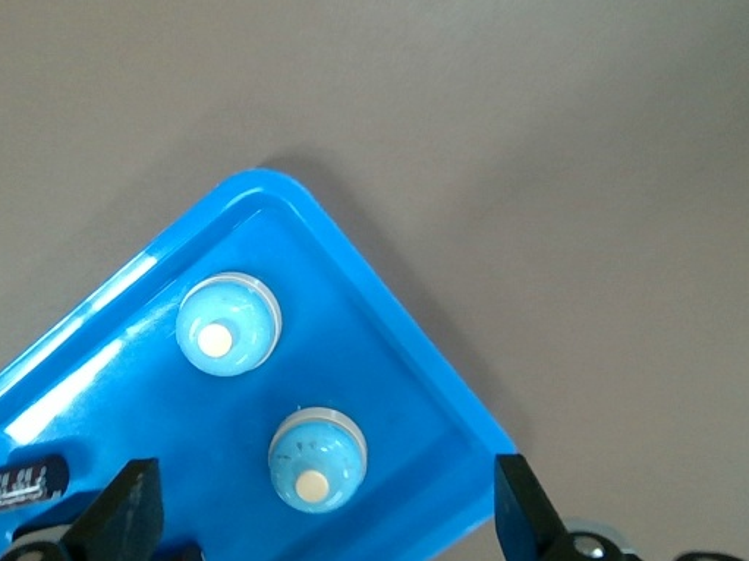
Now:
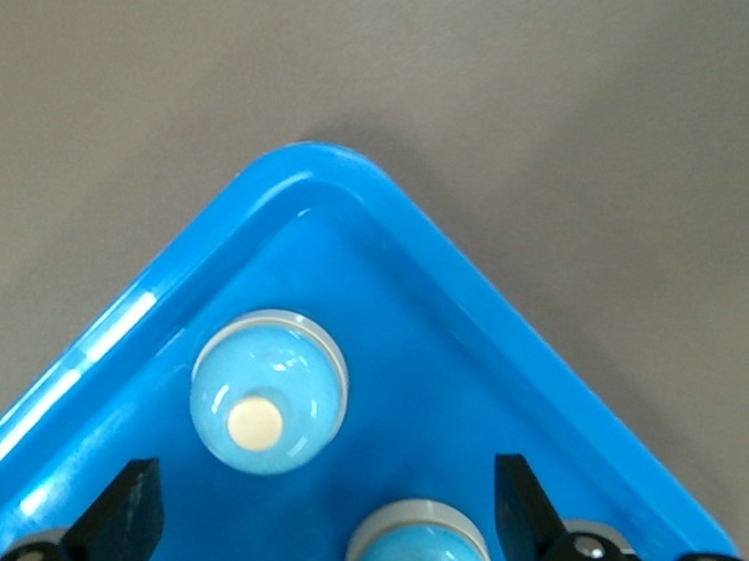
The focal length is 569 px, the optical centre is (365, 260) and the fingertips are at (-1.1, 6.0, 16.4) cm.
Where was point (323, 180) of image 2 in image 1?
[271, 194]
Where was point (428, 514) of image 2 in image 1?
[330, 417]
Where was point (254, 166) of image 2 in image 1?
[228, 180]
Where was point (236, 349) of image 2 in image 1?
[209, 294]
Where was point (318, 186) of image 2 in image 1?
[269, 196]
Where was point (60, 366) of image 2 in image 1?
[87, 303]
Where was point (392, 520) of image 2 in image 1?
[304, 417]
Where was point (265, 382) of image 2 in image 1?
[224, 316]
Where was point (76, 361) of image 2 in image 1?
[99, 299]
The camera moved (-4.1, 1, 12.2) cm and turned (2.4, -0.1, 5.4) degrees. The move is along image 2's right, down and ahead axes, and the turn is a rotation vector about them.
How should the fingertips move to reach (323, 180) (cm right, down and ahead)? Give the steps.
In image 1: (271, 194)
Lens distortion: small
With the camera's turn undone = (271, 194) rotated by (-2.4, 0.1, -5.4) degrees = (268, 227)
Parallax in x = 268 - 323 = -55 px
Pixels from centre = 268 - 365 = -97 px
Depth = (focal length * move right - pixels from centre * move ahead) / parallax = (569 * (-4.1) - (-97) * 12.2) / (-55) = (-2332.9 - (-1183.4)) / (-55) = -1149.5 / (-55) = 20.9 cm
Right of the camera = (x - centre x) * depth / focal length = (323 - 365) * 20.9 / 569 = -1.5 cm
Down from the camera = (y - centre y) * depth / focal length = (180 - 260) * 20.9 / 569 = -2.9 cm
From the fingertips = (right, down, depth) - fingertips = (-1.5, -2.9, 20.9) - (-1.1, 6.0, 16.4) = (-0.4, -8.9, 4.5) cm
If I closed now, would that point be between the fingertips? no
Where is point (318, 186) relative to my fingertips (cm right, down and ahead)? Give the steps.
In image 1: (269, 196)
Lens distortion: small
With the camera's turn undone = (269, 196) rotated by (-2.4, 0.1, -5.4) degrees = (266, 229)
Parallax in x = 266 - 318 = -52 px
Pixels from centre = 266 - 365 = -99 px
Depth = (focal length * move right - pixels from centre * move ahead) / parallax = (569 * (-4.1) - (-99) * 12.2) / (-52) = (-2332.9 - (-1207.8)) / (-52) = -1125.1 / (-52) = 21.6 cm
Right of the camera = (x - centre x) * depth / focal length = (318 - 365) * 21.6 / 569 = -1.8 cm
Down from the camera = (y - centre y) * depth / focal length = (186 - 260) * 21.6 / 569 = -2.8 cm
From the fingertips = (right, down, depth) - fingertips = (-1.8, -2.8, 21.6) - (-1.1, 6.0, 16.4) = (-0.7, -8.8, 5.2) cm
If I closed now, would that point be between the fingertips? no
